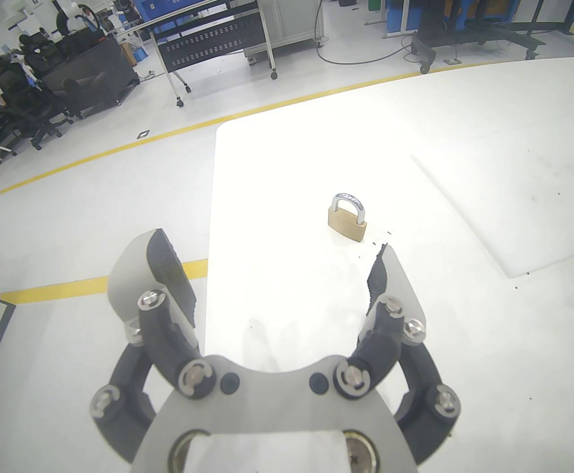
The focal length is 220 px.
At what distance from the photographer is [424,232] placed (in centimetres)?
23.9

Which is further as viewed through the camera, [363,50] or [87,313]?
[363,50]

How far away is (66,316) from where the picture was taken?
1148 mm

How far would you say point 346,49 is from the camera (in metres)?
2.29

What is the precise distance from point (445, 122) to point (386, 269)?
0.37 m

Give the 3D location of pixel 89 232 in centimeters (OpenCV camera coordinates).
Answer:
(-136.3, -2.6, 148.3)

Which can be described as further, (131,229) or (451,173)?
(131,229)

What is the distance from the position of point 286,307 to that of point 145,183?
6.003 ft

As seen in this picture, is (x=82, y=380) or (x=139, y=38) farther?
(x=139, y=38)

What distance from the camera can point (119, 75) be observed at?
2.83m

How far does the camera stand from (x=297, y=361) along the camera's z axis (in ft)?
0.65

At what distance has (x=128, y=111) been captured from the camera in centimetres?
257.1

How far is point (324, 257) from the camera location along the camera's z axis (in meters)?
0.25

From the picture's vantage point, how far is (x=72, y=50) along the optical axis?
234.2 centimetres

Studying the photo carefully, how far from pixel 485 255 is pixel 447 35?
2696 millimetres

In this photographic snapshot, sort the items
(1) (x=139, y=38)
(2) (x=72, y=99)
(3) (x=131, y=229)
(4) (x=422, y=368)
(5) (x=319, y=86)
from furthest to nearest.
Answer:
(1) (x=139, y=38)
(2) (x=72, y=99)
(5) (x=319, y=86)
(3) (x=131, y=229)
(4) (x=422, y=368)

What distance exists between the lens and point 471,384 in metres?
0.16

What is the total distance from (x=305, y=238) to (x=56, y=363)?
1.55 m

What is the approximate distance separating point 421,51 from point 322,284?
255.4cm

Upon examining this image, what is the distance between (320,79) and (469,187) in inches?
88.80

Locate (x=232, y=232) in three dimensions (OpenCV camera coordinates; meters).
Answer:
(-0.063, -0.005, 0.290)

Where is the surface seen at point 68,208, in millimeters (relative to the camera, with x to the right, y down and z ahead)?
(-1764, -229, 1696)

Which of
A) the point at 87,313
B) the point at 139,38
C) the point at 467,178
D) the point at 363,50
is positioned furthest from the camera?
the point at 139,38
